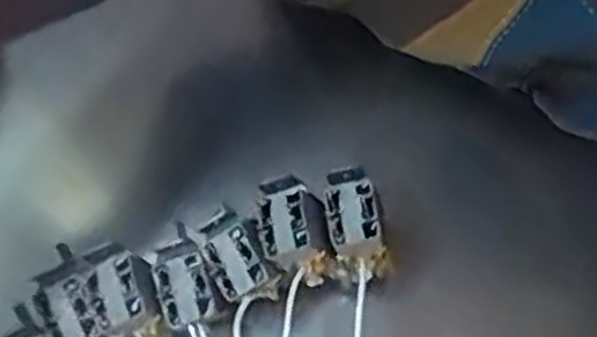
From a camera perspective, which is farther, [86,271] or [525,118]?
[525,118]

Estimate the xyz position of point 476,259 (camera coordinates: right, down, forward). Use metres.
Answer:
(0.103, 0.053, 0.471)

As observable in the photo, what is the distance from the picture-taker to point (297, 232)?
36.7 centimetres

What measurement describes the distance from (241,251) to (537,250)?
19.6 cm

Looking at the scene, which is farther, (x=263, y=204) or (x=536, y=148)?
(x=536, y=148)

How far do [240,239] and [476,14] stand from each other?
0.482 feet

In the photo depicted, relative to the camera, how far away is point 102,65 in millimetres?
478

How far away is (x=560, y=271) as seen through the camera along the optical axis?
18.48 inches

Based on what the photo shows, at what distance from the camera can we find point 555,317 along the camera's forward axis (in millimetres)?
464

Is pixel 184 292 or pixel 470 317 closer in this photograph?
pixel 184 292

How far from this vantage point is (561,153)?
475 mm

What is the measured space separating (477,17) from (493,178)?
0.14m

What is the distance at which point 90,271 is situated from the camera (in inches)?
14.46

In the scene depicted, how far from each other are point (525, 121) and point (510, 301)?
0.11 metres

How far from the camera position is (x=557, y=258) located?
47.1 centimetres

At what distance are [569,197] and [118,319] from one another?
0.27 m

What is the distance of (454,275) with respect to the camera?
470 mm

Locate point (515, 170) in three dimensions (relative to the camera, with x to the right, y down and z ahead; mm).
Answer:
(128, 1, 477)

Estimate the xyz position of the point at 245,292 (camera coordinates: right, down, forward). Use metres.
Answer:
(-0.024, 0.056, 0.368)

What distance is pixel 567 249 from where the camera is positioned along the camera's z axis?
1.545 ft

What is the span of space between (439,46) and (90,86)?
0.669ft
